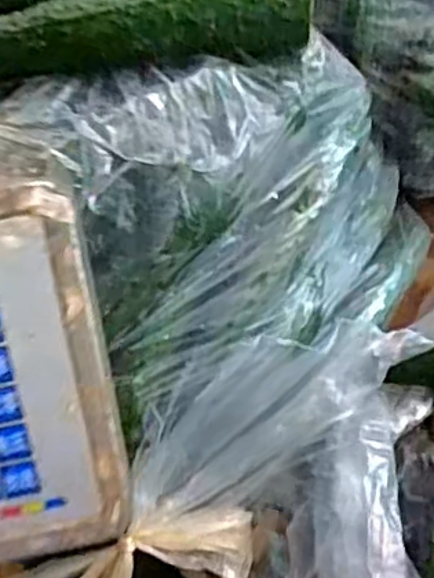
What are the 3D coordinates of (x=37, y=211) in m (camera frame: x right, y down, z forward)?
(-0.067, -0.029, 0.294)

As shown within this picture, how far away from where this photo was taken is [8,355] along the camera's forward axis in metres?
0.302

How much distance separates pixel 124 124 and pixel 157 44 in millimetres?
56

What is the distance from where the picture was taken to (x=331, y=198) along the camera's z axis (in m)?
0.451

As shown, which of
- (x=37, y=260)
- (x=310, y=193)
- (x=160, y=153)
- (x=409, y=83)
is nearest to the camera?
(x=37, y=260)

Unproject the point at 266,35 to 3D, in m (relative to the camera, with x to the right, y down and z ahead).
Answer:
(0.026, -0.135, 0.421)

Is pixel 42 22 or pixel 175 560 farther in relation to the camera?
pixel 175 560

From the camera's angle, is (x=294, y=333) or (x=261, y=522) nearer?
(x=294, y=333)

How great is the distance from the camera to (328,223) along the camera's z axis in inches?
18.05

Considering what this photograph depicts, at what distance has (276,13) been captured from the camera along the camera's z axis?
41.5 cm

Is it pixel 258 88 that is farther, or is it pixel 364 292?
pixel 364 292

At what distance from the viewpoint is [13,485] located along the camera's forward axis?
31.1 cm

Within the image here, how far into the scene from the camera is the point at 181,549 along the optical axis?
0.464 metres

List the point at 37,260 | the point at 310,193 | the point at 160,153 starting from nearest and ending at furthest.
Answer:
1. the point at 37,260
2. the point at 160,153
3. the point at 310,193

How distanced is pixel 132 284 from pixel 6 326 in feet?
0.317

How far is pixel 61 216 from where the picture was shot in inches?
11.62

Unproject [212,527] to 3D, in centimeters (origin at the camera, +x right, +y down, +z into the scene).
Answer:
(-0.3, 14.6, 46.9)

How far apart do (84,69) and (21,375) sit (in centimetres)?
20.4

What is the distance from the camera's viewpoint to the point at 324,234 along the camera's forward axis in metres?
0.458

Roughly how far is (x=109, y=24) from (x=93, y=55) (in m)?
0.021

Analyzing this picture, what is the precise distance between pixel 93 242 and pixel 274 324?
115 millimetres

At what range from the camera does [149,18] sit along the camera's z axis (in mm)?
417

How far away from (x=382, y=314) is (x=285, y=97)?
0.182 metres
